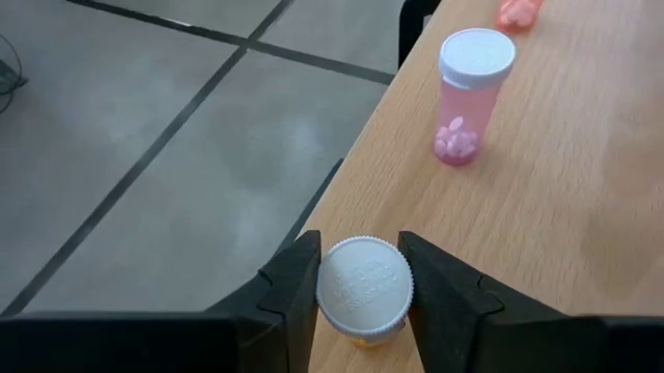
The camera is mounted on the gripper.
please estimate depth for the pink white-capped bottle located at x=463, y=95 Answer: 0.13 m
please estimate depth for the white-capped orange bottle located at x=362, y=290 Answer: 0.08 m
please estimate depth for the point at x=61, y=274 Answer: 1.30 m
